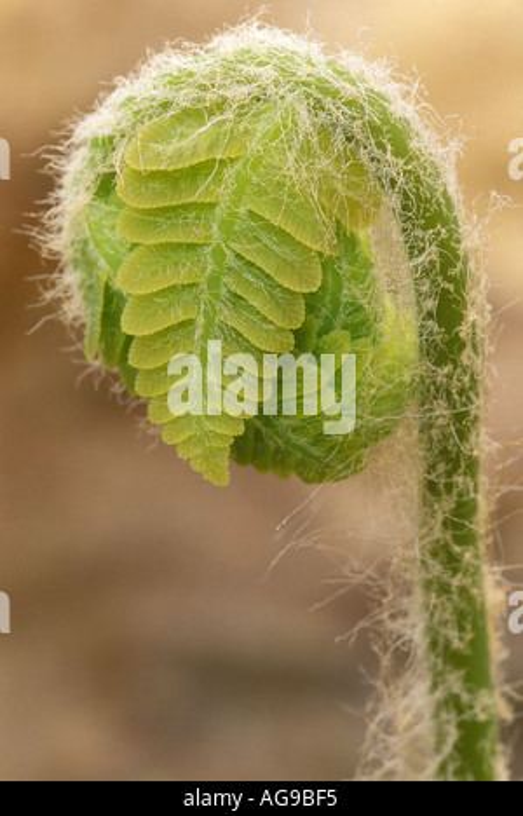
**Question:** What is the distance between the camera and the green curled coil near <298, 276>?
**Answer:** Roughly 0.159 m from the viewpoint.

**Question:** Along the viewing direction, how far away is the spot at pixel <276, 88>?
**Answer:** The camera is 0.162 m from the spot at pixel <276, 88>.

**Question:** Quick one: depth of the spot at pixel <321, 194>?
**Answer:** Around 0.161 m.

